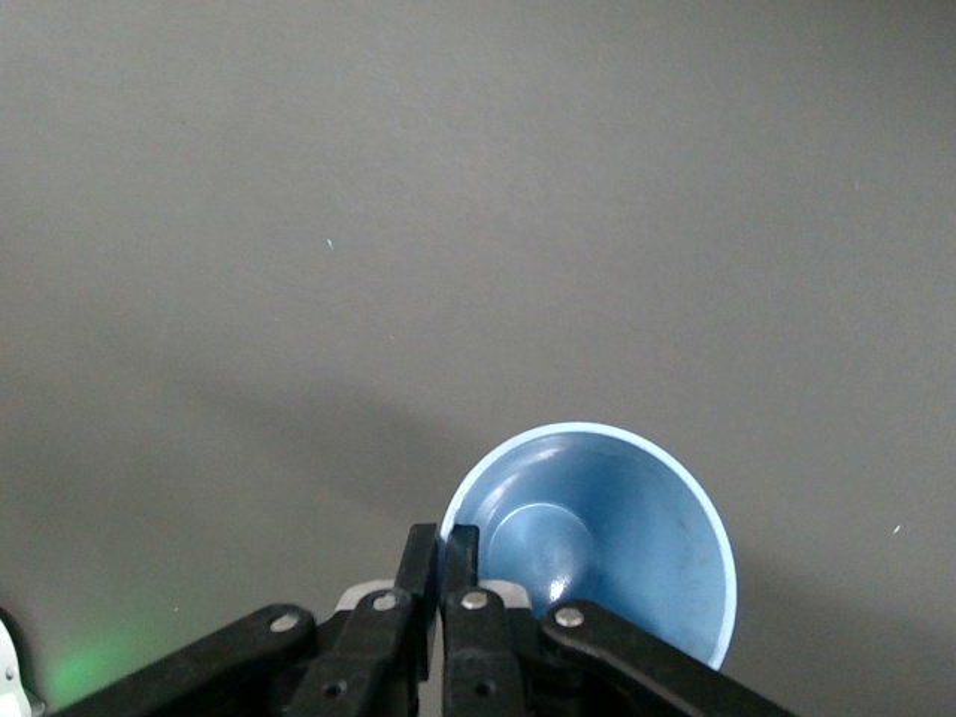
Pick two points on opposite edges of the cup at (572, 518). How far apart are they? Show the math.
True size ≈ 7.4 cm
Edge pixels: (460, 483), (735, 570)
Size in pixels = sqrt((735 - 460)^2 + (570 - 483)^2) = 288 px
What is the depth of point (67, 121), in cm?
54.8
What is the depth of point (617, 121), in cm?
38.9
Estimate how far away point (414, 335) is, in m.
0.435
